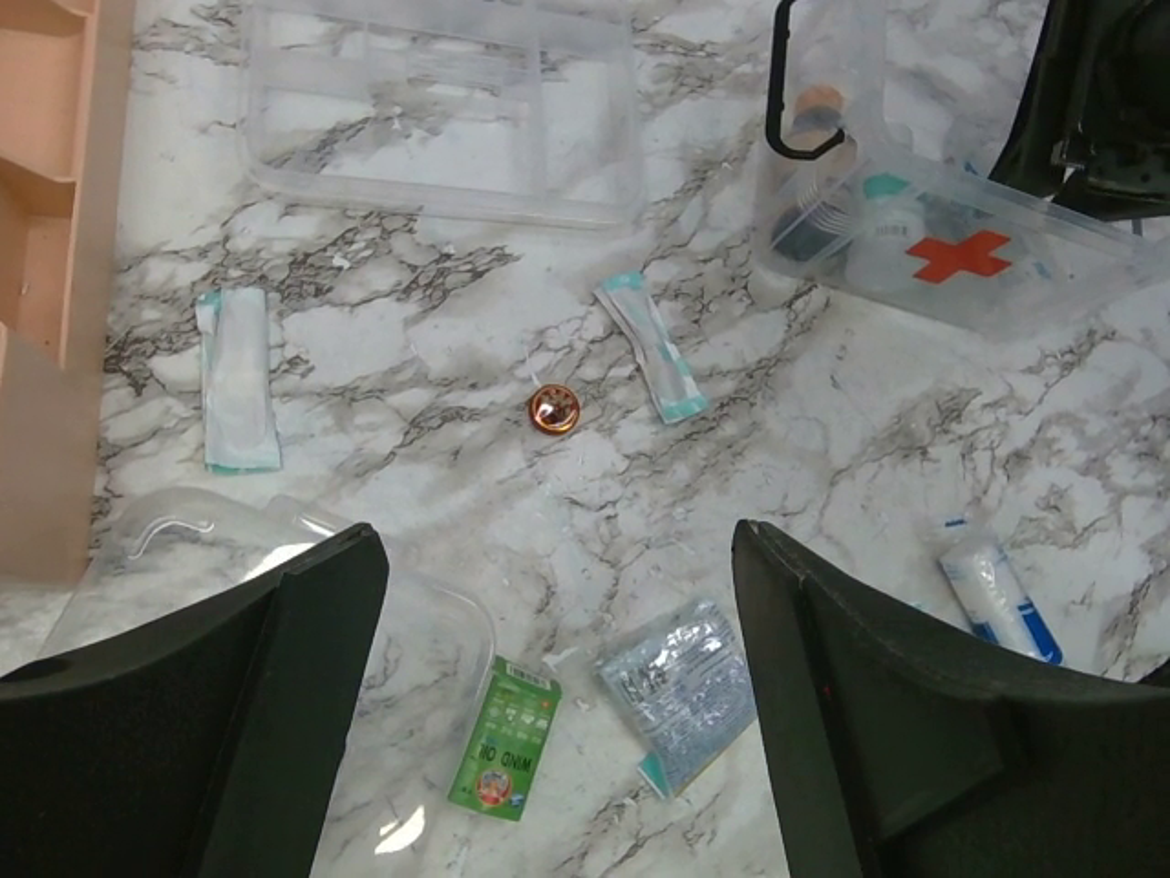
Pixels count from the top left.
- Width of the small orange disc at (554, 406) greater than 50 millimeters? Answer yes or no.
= no
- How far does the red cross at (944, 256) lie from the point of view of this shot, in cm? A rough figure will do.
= 39
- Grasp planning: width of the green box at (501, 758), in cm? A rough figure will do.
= 3
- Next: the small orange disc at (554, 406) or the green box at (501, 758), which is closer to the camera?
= green box
